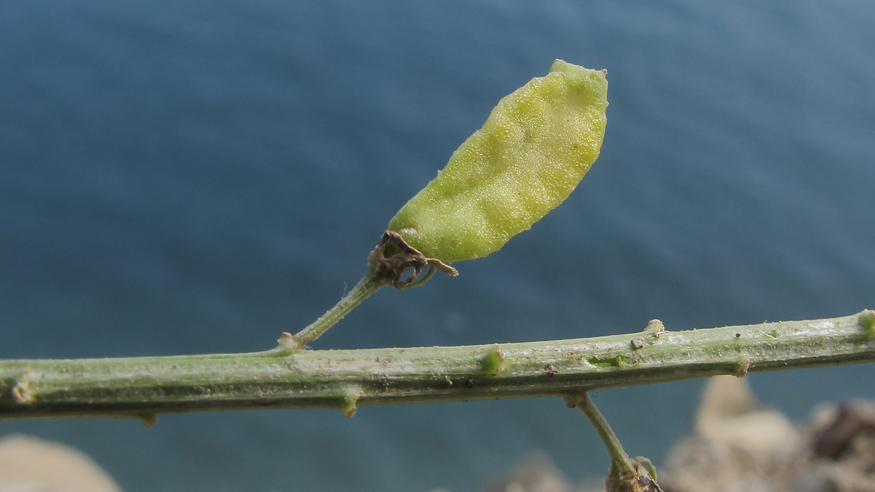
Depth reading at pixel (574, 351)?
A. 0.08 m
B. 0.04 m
B
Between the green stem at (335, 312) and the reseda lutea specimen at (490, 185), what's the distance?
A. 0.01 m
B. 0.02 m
A
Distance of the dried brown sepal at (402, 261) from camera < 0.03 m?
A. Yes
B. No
B
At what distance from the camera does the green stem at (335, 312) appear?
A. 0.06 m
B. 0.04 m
B
